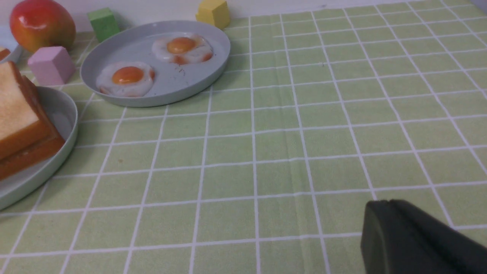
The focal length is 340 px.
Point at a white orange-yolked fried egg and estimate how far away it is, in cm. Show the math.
Position in the image: (126, 78)
Edges: (96, 79), (153, 79)
Span in pixels = 153 - 96 = 57 px
True span ≈ 7.2 cm
Depth = focal length × true span / span in pixels = 340 × 7.2 / 57 = 42.9 cm
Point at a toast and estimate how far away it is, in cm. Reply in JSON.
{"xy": [39, 150], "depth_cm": 32.9}
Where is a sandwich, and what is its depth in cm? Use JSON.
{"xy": [31, 138], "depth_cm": 31.0}
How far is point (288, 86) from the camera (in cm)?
40.1
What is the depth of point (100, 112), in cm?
39.5
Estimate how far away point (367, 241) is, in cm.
9.3
